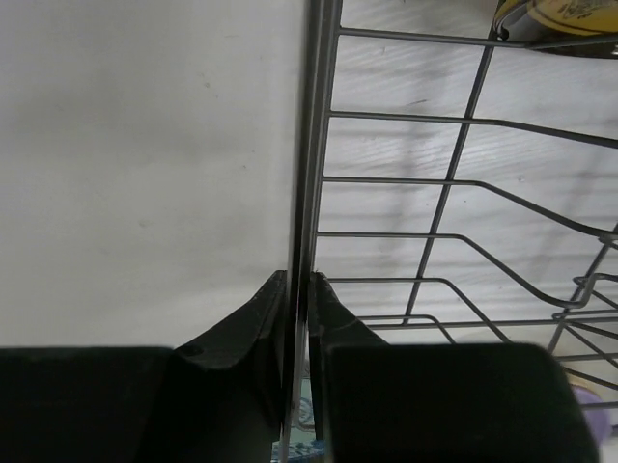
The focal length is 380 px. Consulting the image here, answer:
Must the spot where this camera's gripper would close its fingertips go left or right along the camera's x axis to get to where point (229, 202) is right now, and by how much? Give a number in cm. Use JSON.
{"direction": "left", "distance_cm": 3.7}

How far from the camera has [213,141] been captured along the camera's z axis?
17.7 centimetres

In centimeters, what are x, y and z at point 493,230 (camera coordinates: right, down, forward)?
(11.1, -0.4, 22.9)

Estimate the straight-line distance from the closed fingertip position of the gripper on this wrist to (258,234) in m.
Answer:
0.069

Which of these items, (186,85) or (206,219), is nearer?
(186,85)

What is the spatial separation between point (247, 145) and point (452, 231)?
130mm

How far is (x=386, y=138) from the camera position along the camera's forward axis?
0.186 meters

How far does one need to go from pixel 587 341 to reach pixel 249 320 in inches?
12.95

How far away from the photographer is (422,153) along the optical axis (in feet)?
0.632

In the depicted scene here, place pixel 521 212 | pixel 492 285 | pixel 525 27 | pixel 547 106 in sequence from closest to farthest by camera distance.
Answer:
1. pixel 525 27
2. pixel 547 106
3. pixel 521 212
4. pixel 492 285

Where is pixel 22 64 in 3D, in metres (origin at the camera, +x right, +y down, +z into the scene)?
(-0.116, -0.069, 0.150)

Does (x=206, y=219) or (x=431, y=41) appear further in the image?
(x=206, y=219)

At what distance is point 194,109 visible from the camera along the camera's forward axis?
0.550ft

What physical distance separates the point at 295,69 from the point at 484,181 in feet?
0.391

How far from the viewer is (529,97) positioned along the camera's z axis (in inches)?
7.14

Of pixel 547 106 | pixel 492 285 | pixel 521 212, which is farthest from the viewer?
pixel 492 285

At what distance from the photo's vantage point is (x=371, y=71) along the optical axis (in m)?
0.166

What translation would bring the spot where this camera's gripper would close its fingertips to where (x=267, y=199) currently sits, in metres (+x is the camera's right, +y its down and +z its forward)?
(-0.017, -0.036, 0.050)

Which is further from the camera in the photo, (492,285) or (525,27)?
(492,285)

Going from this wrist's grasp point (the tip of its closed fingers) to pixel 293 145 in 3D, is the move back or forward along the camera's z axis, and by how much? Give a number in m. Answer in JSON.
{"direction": "forward", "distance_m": 0.034}

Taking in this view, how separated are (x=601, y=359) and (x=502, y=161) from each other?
0.239m

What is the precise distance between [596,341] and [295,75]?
1.054 feet

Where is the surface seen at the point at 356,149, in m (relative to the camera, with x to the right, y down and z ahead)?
(0.022, -0.043, 0.187)

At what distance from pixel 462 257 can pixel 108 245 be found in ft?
0.687

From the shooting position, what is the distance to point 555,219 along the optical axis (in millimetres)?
214

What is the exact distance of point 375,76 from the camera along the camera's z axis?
16.7 cm

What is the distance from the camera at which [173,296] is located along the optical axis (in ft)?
0.761
